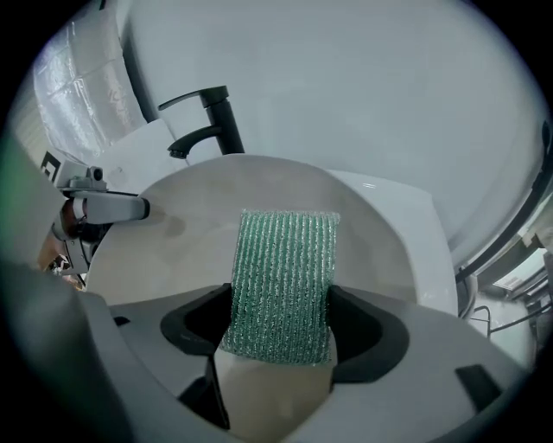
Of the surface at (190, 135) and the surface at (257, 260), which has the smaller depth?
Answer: the surface at (257, 260)
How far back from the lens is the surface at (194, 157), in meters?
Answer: 0.400 meters
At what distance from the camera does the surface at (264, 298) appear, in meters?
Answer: 0.079 meters
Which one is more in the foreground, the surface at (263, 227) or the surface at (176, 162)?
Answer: the surface at (263, 227)
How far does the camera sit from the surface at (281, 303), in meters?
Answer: 0.076 meters
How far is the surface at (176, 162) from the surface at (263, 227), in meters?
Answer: 0.523 meters
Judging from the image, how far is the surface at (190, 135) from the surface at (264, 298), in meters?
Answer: 0.207 meters
